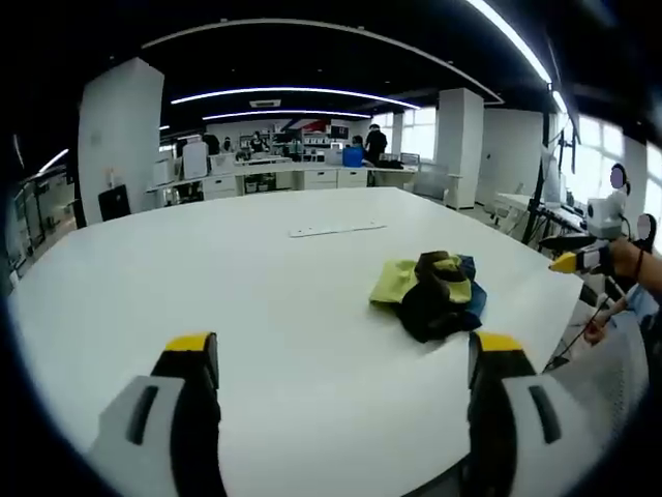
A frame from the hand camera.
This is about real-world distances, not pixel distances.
(1) If I drew a straight line from the spot at pixel x=339, y=300 to the spot at pixel x=164, y=204, how long would it be?
Solution: Approx. 270cm
(2) The spot at pixel x=273, y=303 to the spot at pixel x=460, y=247, how far?
Solution: Approx. 50cm
(3) Compute the depth of the spot at pixel x=251, y=252 in camera coordinates.
Solution: Approx. 48cm
